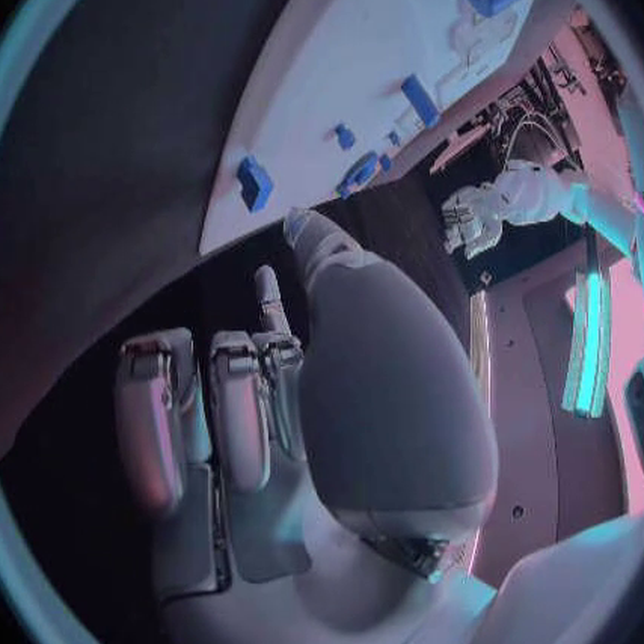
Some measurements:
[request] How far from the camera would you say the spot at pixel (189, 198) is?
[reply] about 112 mm
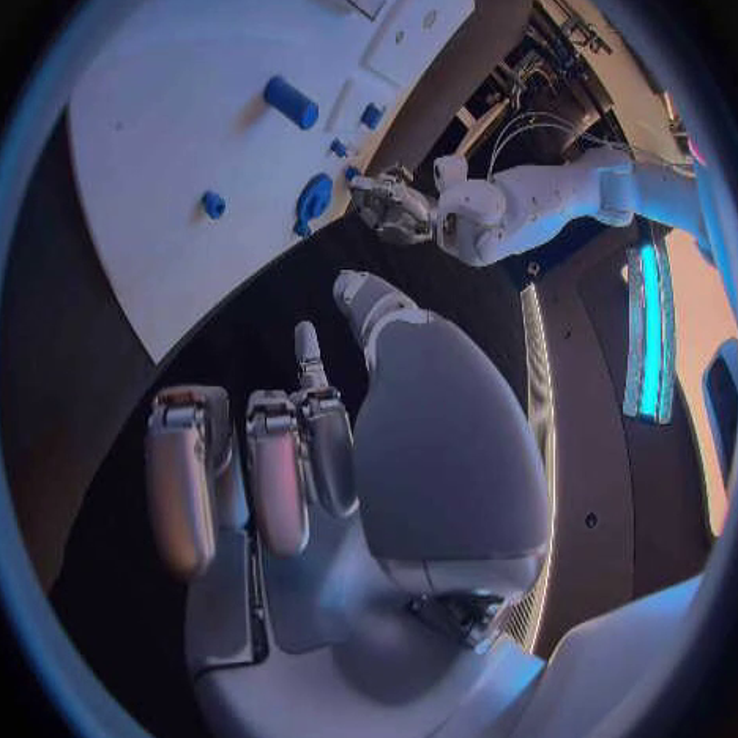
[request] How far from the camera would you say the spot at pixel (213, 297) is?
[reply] about 203 mm
